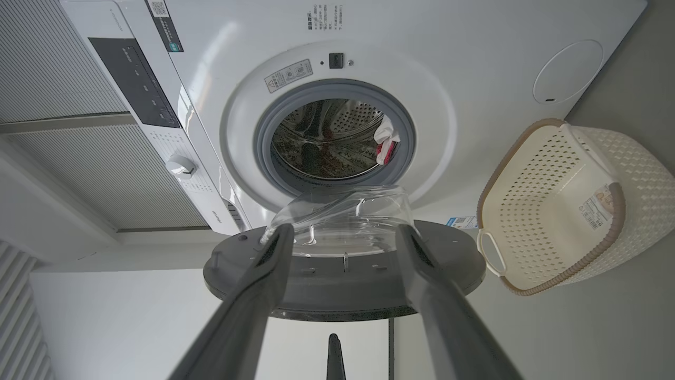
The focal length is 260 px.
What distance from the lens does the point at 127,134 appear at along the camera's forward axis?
170.2 centimetres

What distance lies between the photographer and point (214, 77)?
0.396 metres

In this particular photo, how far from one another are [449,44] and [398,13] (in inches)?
3.60

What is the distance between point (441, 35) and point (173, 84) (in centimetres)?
41.0

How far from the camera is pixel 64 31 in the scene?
1.190m

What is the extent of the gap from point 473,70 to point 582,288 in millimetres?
478

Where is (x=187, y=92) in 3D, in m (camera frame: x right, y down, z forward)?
(-0.238, -0.190, 0.412)

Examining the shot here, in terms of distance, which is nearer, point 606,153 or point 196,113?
point 606,153

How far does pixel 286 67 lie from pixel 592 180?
1.923 ft

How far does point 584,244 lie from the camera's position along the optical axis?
0.489 meters

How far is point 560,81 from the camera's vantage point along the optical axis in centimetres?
42.5

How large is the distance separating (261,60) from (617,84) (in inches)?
23.15

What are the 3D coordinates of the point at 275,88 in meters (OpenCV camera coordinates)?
(-0.103, -0.207, 0.436)

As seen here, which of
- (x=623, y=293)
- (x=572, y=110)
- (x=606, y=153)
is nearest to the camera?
(x=606, y=153)

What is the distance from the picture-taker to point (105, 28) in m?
0.335

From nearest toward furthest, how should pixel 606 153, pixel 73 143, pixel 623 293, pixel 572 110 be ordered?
pixel 606 153 → pixel 623 293 → pixel 572 110 → pixel 73 143

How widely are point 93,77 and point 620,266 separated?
7.328 ft

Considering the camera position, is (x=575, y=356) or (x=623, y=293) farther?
(x=575, y=356)

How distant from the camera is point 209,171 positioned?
21.81 inches

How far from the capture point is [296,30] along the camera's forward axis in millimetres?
352

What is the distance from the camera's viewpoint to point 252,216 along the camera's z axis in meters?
0.693

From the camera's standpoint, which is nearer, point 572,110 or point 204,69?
point 204,69

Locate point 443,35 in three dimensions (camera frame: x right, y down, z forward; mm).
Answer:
(154, -251, 363)
